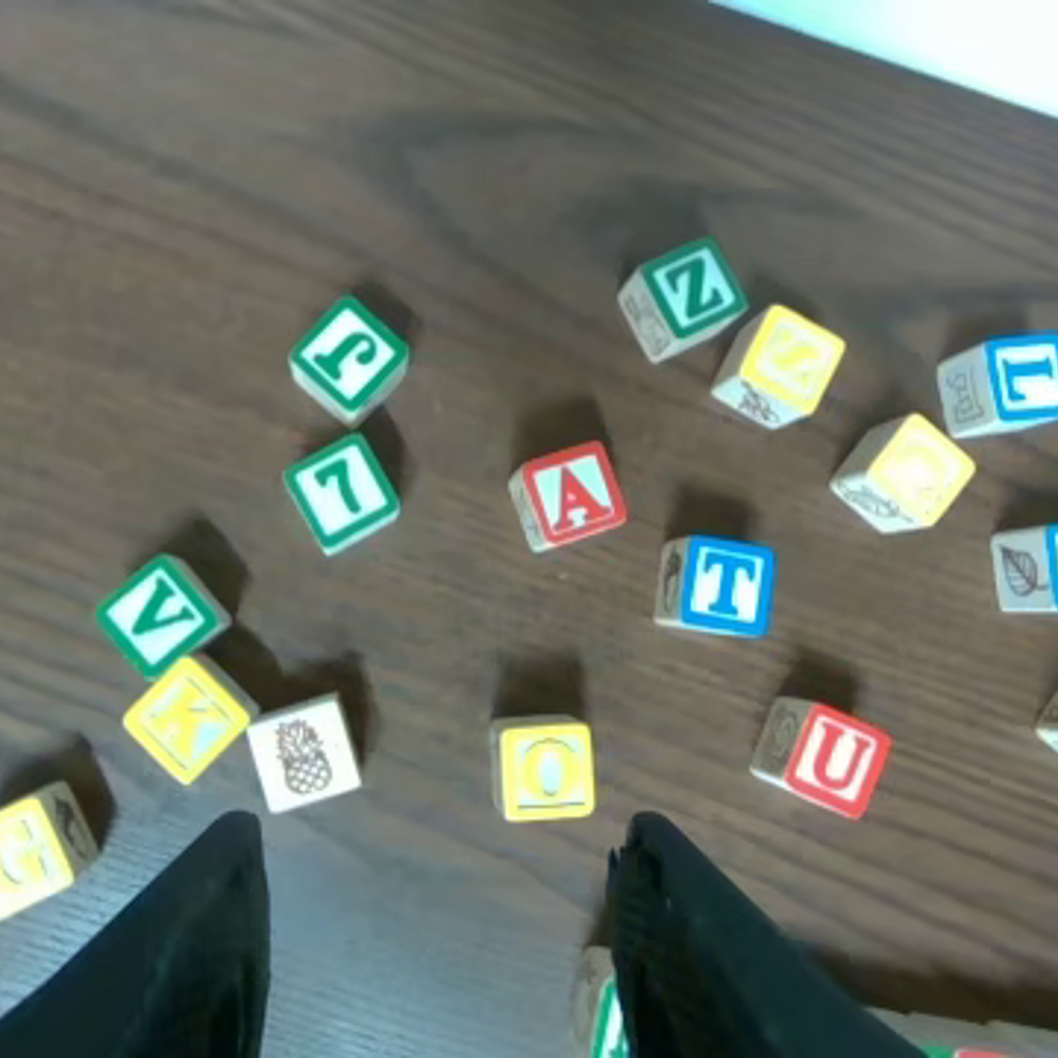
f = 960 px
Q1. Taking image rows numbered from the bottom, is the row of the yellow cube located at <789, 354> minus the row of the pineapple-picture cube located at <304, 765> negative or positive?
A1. positive

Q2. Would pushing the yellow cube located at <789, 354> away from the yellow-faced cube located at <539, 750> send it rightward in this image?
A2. yes

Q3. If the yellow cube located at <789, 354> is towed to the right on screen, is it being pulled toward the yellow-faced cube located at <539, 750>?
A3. no

